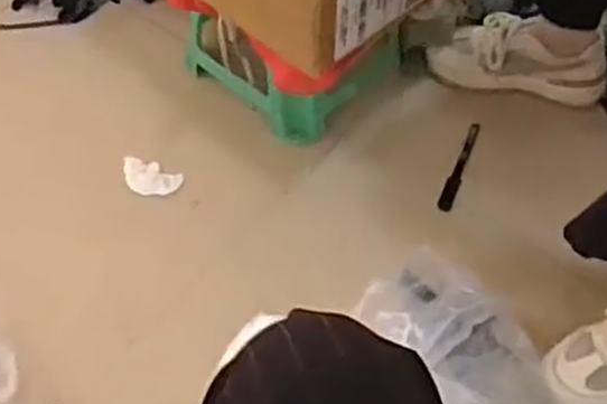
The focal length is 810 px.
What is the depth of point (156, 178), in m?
1.061
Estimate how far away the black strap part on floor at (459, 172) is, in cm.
107.9
